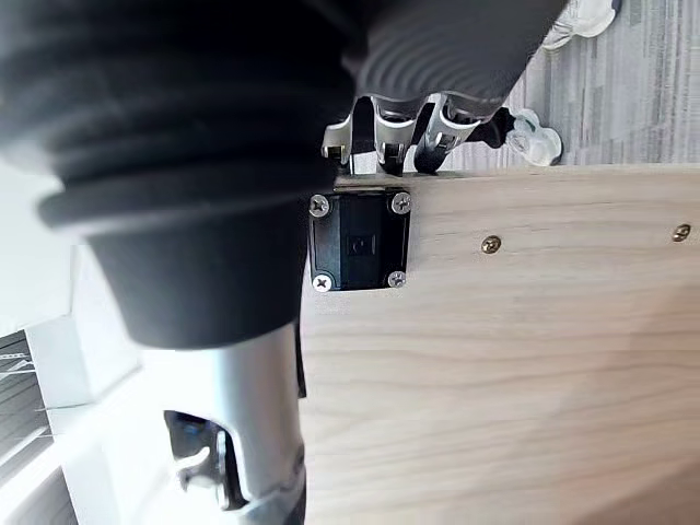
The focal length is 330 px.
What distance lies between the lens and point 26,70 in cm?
4.0

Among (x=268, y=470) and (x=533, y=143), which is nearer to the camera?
(x=268, y=470)

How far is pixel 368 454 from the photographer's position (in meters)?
0.227

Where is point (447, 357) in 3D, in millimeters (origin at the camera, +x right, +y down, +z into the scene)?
(67, 51, 208)

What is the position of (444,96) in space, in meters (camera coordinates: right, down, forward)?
(0.037, -0.064, 0.117)

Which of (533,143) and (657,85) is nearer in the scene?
(657,85)

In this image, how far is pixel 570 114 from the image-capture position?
3.321ft

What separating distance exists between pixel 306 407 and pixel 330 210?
122 millimetres

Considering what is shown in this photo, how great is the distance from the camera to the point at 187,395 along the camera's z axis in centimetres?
5.8

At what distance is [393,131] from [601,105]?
3.652ft

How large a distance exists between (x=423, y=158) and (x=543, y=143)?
1.259 metres

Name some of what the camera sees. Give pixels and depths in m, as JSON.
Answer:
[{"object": "black latch plate", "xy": [356, 242], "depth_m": 0.148}]

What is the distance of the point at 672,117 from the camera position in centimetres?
71.5

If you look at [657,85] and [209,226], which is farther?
[657,85]

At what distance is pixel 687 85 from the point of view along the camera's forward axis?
0.674 meters

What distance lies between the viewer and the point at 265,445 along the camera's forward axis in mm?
66

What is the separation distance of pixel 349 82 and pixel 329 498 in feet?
0.842

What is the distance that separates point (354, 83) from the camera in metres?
0.063
